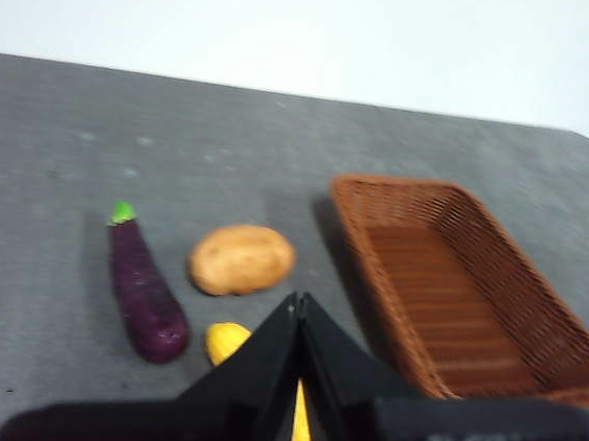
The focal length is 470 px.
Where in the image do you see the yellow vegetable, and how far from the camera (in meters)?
[226,340], 0.361 meters

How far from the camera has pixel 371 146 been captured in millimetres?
748

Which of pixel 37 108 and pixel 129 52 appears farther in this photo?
pixel 129 52

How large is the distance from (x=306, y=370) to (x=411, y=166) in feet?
2.158

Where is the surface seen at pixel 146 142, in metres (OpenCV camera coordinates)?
(-0.182, -0.097, 0.589)

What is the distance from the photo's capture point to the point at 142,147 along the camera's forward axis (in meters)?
0.579

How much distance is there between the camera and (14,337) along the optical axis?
352 mm

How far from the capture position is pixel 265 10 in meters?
0.713

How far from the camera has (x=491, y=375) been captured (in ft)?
1.436

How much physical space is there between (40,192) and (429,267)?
1.366 feet

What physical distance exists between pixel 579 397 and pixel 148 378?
0.334m

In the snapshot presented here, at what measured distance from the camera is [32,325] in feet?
1.193

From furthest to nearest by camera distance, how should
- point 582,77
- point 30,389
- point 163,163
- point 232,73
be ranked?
point 582,77
point 232,73
point 163,163
point 30,389

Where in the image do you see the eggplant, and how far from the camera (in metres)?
(146,294), 0.368 metres

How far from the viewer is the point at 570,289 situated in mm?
590

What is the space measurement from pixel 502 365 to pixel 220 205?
1.084 feet

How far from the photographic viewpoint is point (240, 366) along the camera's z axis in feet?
0.296

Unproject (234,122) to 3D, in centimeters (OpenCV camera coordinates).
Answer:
(-8.7, -14.3, 68.9)

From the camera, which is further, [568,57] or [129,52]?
[568,57]
